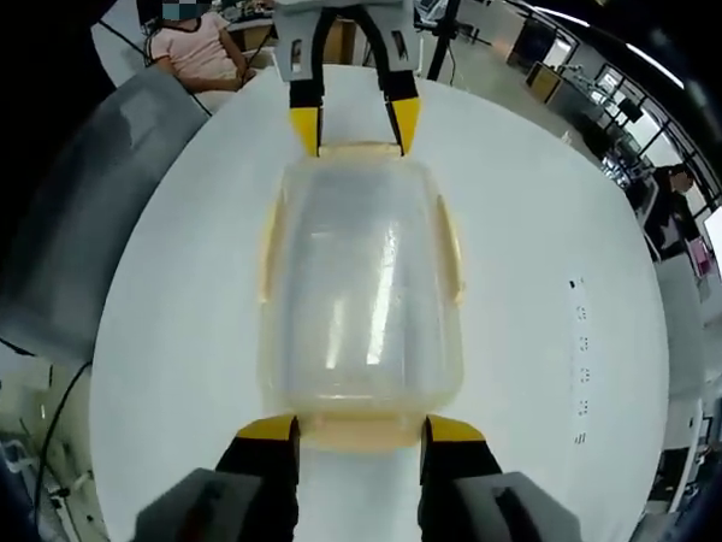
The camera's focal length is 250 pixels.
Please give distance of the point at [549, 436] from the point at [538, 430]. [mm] roughly 24 mm
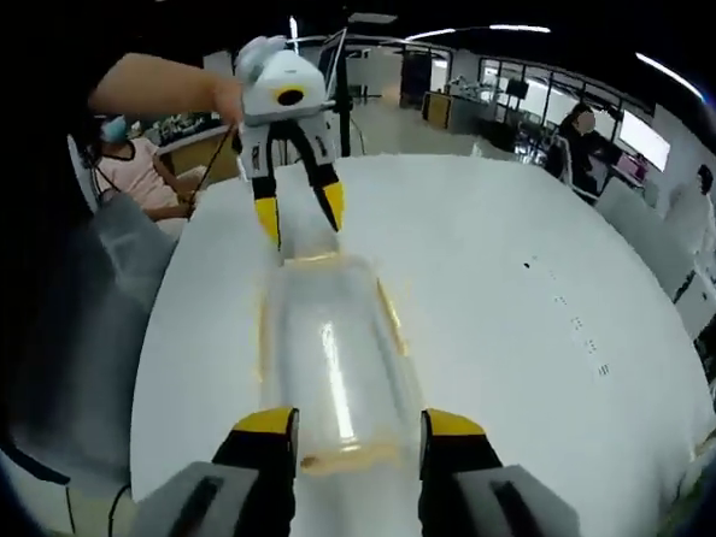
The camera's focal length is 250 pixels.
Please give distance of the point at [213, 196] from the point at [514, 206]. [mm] roughly 711 mm
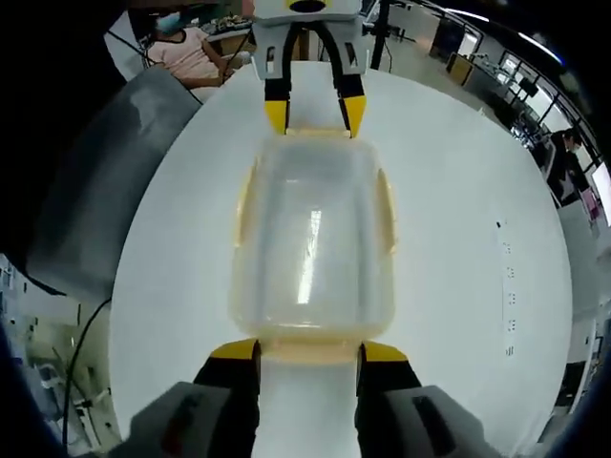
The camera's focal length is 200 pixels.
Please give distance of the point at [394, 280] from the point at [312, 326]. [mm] roughly 103 mm
